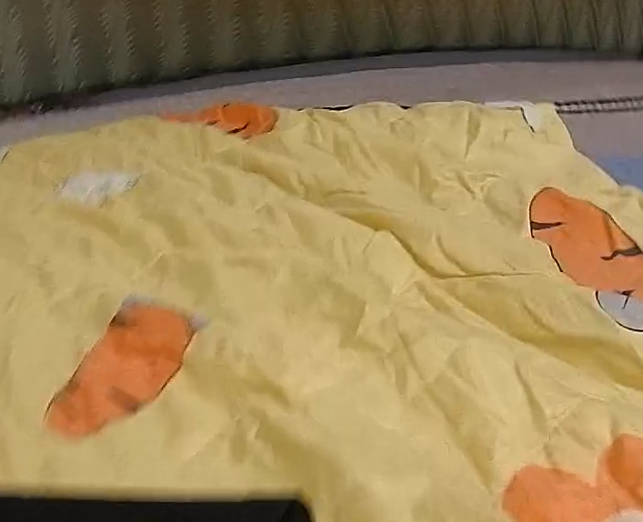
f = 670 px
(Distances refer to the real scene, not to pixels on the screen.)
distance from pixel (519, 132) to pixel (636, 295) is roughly 28.1 cm
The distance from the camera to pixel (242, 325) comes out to 30.1 cm.
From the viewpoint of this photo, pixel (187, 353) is 27.9 cm away.
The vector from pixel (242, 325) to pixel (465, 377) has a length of 10.1 cm.
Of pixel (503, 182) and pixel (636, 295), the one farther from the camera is pixel (503, 182).
